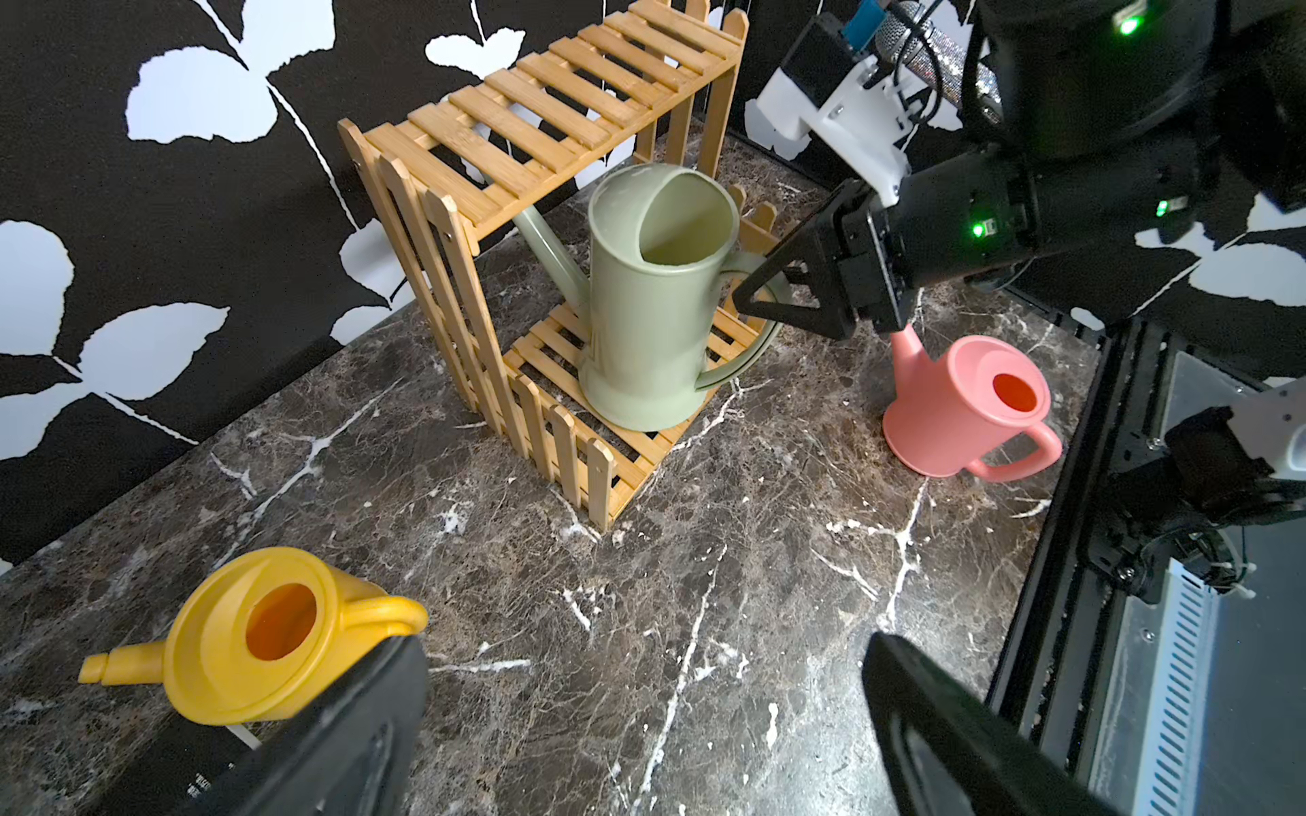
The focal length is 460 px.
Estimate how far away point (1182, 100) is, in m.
0.158
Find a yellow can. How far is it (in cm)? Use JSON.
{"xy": [262, 637], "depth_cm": 29.0}
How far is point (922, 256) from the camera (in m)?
0.235
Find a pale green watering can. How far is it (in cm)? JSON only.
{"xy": [651, 326], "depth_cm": 35.4}
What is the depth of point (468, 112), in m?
0.297
